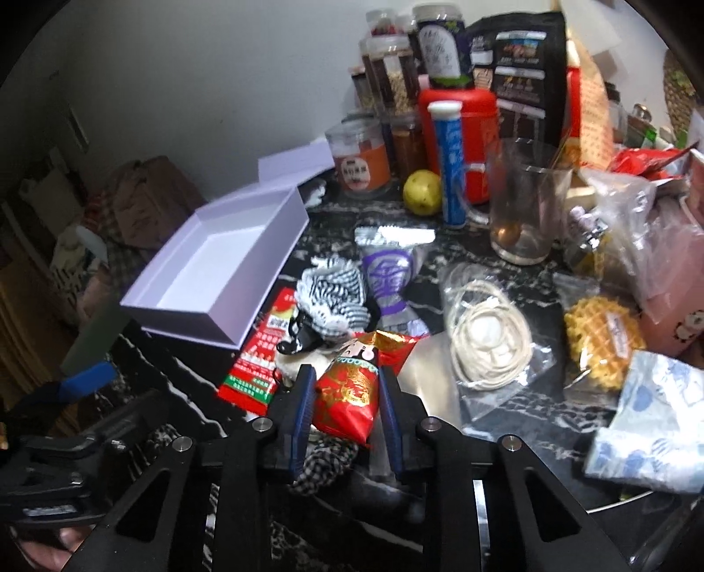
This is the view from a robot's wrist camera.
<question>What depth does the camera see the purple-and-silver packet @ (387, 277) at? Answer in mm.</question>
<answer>194 mm or so.</answer>
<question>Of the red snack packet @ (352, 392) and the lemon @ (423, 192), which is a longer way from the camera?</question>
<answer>The lemon sits farther back.</answer>
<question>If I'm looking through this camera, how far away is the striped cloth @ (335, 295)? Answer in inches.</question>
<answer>Approximately 7.0 in.</answer>
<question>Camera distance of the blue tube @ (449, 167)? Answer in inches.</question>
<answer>Depth: 9.5 in.</answer>
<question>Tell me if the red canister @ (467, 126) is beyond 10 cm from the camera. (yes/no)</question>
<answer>yes</answer>
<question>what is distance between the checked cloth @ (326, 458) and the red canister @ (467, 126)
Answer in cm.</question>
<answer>Somewhere around 33.9 cm.</answer>
